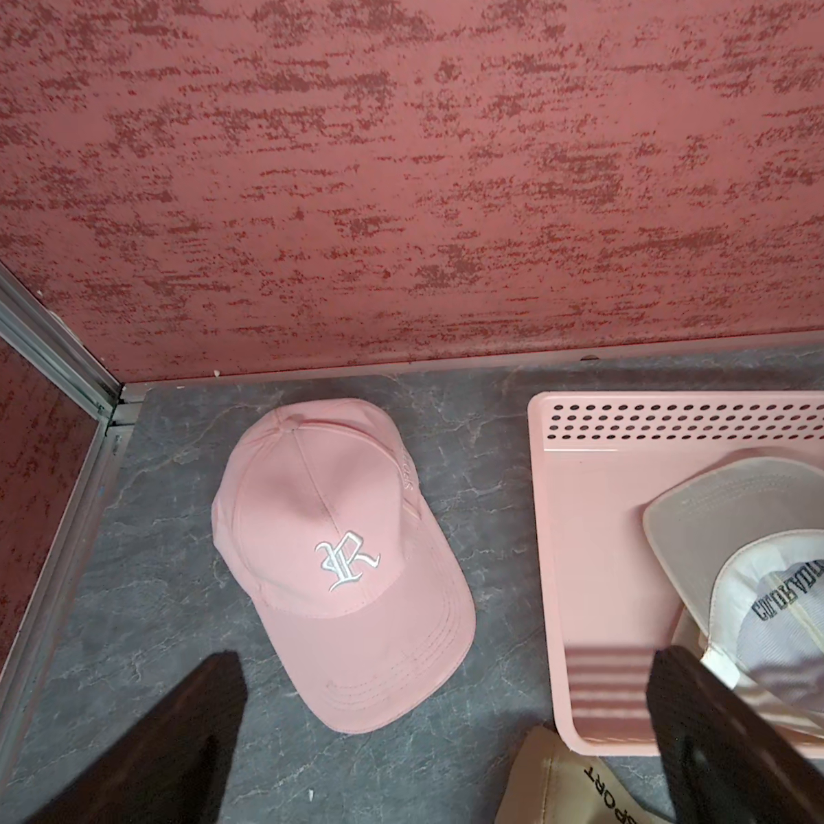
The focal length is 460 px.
Compute the real length of the pink cap seen at (329,539). (in inches)
Answer:
~9.5 inches
The pink basket and the pink cap seen at (329,539): which is further from the camera?
Answer:
the pink basket
